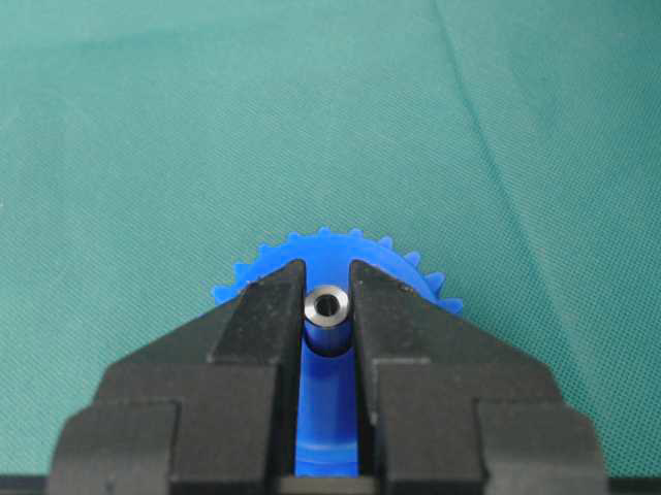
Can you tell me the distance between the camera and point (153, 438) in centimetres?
7.9

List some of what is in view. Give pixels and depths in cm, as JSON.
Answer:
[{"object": "short silver-grey metal pin", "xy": [328, 307], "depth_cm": 15.0}]

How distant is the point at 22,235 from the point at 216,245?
70mm

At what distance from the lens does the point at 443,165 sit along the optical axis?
24.8cm

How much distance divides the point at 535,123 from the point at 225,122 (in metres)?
0.119

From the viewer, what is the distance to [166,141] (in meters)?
0.258

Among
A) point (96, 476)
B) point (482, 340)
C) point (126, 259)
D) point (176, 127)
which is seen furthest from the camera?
point (176, 127)

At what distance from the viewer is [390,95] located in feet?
0.866

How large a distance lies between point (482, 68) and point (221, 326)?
0.654 feet

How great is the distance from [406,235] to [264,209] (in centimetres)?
5.1

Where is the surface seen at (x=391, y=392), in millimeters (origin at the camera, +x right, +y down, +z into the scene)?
(9, 18, 90)

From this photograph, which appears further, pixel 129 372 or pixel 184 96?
pixel 184 96

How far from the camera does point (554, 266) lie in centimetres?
22.7

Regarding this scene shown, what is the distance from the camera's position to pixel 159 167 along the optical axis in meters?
0.252

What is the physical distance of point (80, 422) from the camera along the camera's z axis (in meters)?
0.080

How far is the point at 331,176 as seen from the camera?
0.247 m

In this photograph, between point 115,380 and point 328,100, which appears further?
point 328,100

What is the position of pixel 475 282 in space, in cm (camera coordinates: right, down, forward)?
(5.0, 0.8, 22.5)
